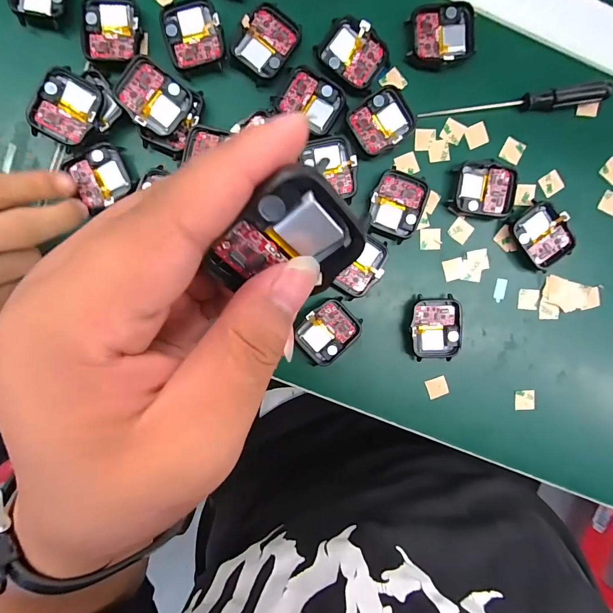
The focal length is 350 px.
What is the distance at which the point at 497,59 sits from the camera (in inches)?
10.14

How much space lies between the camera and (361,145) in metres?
0.250

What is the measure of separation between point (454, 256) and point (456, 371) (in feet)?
0.288

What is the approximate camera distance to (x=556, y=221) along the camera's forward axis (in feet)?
0.867

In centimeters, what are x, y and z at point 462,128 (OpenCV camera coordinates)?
(11.2, -12.9, 26.3)

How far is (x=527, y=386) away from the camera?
0.920ft

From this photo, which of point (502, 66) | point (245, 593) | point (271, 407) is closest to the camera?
point (245, 593)

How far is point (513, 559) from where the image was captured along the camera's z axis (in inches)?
9.53

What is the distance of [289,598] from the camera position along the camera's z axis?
0.171 m

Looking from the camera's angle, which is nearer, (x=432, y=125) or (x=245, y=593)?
(x=245, y=593)

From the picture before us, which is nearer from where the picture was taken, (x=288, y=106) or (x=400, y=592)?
(x=400, y=592)

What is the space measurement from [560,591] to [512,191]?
0.901 feet

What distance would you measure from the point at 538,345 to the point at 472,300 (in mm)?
62

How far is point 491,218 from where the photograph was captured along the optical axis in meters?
0.269

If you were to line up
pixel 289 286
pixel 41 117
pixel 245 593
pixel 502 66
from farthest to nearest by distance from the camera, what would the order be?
pixel 502 66 → pixel 41 117 → pixel 245 593 → pixel 289 286

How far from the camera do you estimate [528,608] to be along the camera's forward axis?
0.719 feet

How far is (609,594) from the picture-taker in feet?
3.060

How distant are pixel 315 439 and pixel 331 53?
0.317 m

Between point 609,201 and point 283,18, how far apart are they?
0.271 meters

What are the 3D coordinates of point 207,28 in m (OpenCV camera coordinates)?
(-0.068, -0.187, 0.237)

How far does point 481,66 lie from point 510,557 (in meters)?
0.342

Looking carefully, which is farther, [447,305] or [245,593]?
[447,305]

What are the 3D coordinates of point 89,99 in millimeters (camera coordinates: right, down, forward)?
(-143, -136, 225)
